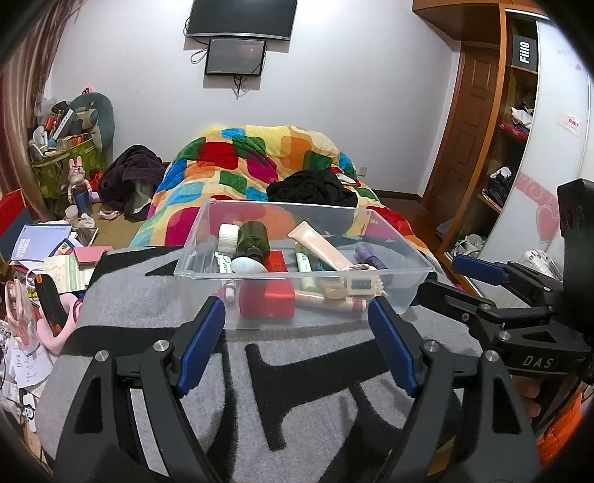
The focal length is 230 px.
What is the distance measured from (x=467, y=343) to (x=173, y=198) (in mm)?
715

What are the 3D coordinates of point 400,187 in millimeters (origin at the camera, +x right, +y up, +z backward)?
(1066, 544, -2133)

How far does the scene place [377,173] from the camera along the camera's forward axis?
196.3 cm

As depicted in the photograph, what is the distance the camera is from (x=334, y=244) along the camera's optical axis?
342 millimetres

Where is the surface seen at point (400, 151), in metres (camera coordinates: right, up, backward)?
(0.967, 0.837, -1.857)

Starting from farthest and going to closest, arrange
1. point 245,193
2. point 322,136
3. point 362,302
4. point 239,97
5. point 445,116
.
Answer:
point 445,116 → point 239,97 → point 322,136 → point 245,193 → point 362,302

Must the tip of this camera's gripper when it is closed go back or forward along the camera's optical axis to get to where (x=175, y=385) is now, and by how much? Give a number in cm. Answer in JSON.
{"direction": "back", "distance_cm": 7.6}

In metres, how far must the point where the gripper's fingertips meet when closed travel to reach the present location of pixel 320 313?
0.083

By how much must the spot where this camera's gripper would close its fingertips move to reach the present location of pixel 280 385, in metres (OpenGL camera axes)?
(-0.013, -0.080, -0.024)

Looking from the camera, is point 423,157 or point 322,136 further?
point 423,157

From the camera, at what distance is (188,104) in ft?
4.057

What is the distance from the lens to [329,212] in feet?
1.037

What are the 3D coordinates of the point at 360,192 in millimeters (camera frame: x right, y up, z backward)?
(242, 183, -833)

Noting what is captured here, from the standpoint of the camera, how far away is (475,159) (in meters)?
1.411

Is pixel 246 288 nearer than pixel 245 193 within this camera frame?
Yes

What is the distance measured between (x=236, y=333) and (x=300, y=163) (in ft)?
2.597

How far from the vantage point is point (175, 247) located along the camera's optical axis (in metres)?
0.293

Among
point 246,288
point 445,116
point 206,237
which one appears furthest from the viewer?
point 445,116

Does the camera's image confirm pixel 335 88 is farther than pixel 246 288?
Yes

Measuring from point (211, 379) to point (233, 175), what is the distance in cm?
65.8

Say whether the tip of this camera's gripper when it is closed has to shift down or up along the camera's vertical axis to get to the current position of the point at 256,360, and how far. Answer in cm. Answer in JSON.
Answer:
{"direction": "down", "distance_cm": 6.6}

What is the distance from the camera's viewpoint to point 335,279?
18.2 cm

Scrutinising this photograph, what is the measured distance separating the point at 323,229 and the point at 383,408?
9.62 inches

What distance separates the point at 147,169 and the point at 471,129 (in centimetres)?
231.2

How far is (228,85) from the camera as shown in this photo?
1.234 m

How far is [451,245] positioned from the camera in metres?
1.293

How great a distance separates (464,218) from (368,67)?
1.314 meters
